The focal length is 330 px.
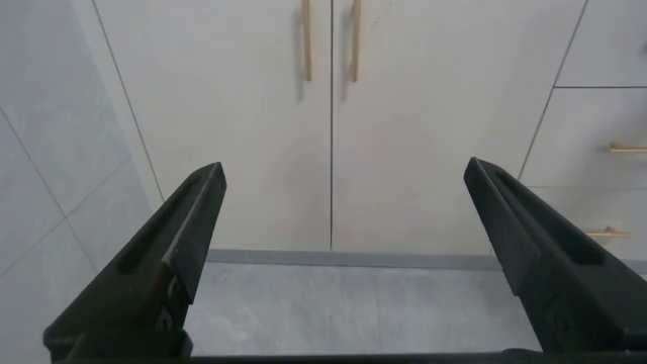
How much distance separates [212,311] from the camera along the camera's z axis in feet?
2.86

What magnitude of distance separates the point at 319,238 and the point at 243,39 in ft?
1.62

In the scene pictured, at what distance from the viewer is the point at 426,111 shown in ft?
2.06

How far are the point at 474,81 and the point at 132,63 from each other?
625 millimetres

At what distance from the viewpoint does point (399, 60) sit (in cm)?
57.7

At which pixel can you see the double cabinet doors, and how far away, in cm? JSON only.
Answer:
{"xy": [332, 121], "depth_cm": 65.2}

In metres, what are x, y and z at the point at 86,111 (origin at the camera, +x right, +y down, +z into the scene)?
(-0.427, -0.134, 0.586)

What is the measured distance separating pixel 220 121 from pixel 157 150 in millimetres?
167

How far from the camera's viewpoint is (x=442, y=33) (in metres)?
0.55

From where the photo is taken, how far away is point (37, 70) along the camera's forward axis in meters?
0.49

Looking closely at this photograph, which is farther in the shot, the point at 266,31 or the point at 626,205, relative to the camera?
the point at 626,205

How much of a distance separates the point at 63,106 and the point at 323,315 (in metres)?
0.72

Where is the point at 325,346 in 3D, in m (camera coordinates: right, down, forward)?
(0.006, 0.393, 0.802)

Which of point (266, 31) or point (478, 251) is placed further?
point (478, 251)

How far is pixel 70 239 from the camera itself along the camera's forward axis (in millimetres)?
560

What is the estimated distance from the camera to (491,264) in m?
0.93

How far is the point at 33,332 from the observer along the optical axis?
1.618ft

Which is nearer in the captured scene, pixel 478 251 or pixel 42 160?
pixel 42 160
